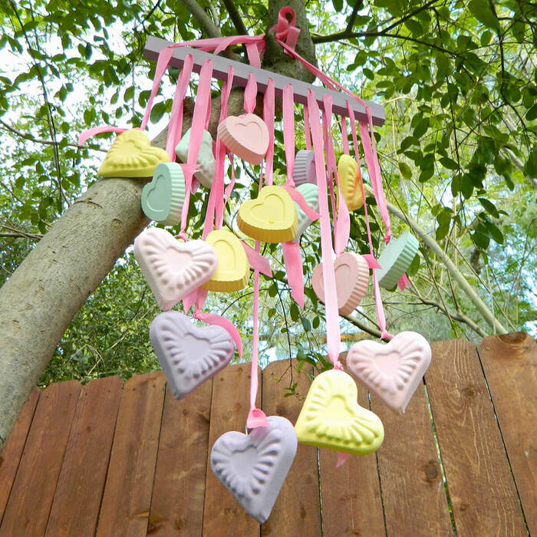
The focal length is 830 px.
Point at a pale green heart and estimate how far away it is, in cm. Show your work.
Location: (165, 194)
Endpoints: (159, 222), (170, 163)
Span in the image = sqrt((170 - 159)^2 + (222 - 163)^2) = 60 px
True span: about 5.1 cm
Distance from the camera = focal length * true span / span in the image = 830 * 5.1 / 60 = 70.5 cm
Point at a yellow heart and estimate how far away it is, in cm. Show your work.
Location: (337, 416)
Endpoints: (309, 389), (373, 451)
Span in the image = sqrt((373 - 309)^2 + (451 - 389)^2) = 89 px
True span: about 6.5 cm
Distance from the camera = focal length * true span / span in the image = 830 * 6.5 / 89 = 60.6 cm
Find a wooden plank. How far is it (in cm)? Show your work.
Location: (263, 79)
Endpoints: (146, 44), (385, 116)
Span in the image = sqrt((385 - 146)^2 + (116 - 44)^2) = 250 px
True span: about 25.9 cm
Distance from the camera = focal length * true span / span in the image = 830 * 25.9 / 250 = 86.0 cm
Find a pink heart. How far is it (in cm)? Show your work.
Location: (391, 367)
Endpoints: (349, 371), (429, 363)
Span in the image = sqrt((429 - 349)^2 + (371 - 363)^2) = 80 px
True span: about 6.5 cm
Distance from the camera = focal length * true span / span in the image = 830 * 6.5 / 80 = 67.4 cm
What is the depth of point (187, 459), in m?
1.149
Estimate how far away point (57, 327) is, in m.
0.668
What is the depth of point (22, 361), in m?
0.634
